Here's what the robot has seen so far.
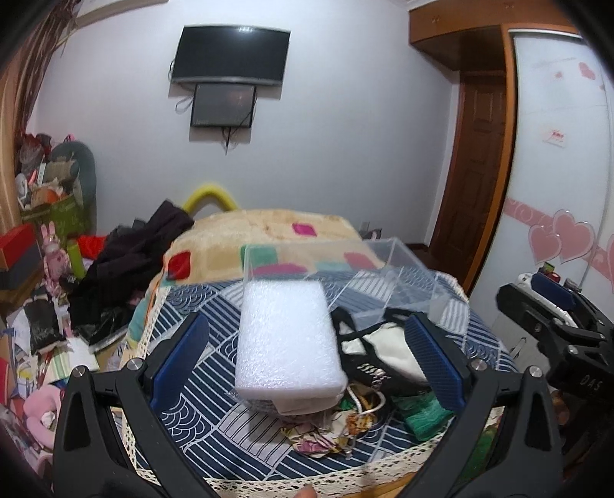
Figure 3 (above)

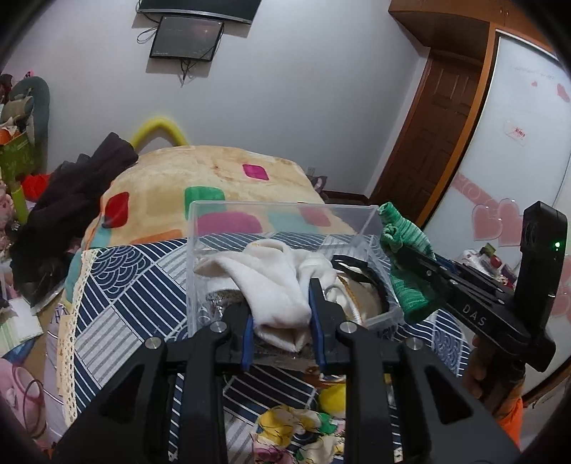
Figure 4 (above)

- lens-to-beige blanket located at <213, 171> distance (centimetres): 63
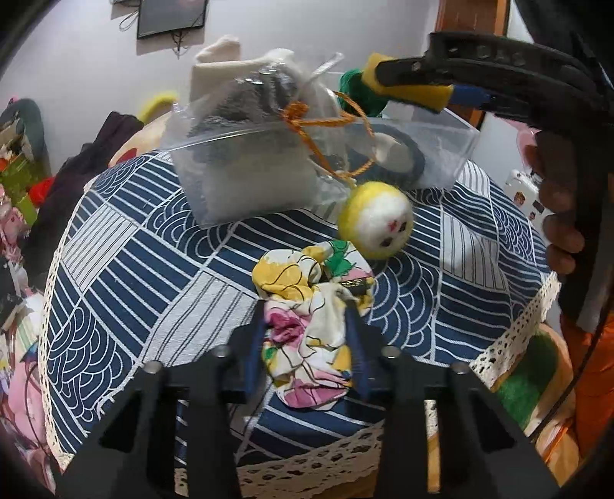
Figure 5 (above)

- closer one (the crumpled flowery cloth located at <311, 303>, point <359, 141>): crumpled flowery cloth located at <311, 303>
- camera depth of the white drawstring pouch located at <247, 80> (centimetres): 9
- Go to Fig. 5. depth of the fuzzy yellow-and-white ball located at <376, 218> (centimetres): 13
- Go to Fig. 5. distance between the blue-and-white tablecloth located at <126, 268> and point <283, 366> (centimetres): 13
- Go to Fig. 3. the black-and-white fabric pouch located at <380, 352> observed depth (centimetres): 20
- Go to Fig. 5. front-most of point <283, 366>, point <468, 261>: point <283, 366>
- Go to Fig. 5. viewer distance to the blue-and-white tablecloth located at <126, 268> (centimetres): 13
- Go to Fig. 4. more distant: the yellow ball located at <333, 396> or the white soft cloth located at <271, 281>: yellow ball
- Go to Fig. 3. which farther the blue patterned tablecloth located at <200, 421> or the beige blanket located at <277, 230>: beige blanket
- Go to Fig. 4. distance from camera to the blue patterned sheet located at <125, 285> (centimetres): 19
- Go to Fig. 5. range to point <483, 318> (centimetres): 12
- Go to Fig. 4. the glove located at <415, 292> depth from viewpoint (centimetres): 16
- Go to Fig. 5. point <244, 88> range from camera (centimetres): 9
